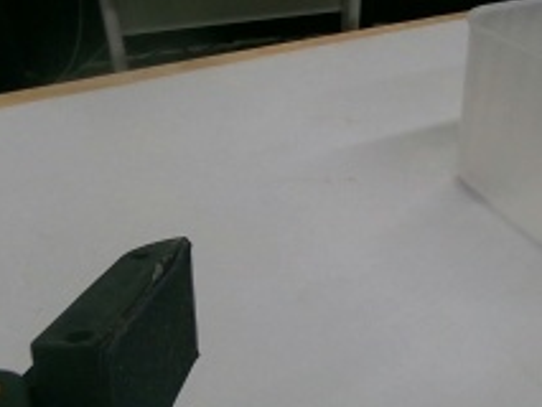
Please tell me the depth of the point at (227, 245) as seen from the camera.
27.8 cm
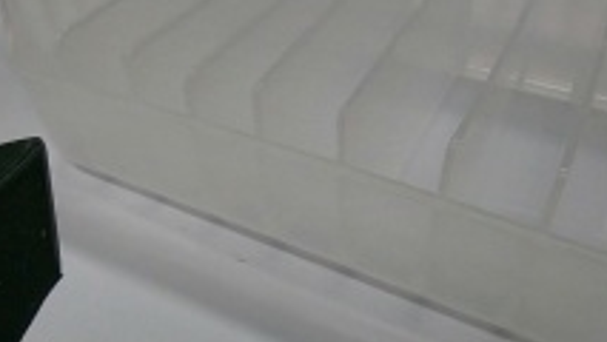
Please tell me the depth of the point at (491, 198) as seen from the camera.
22.1 cm
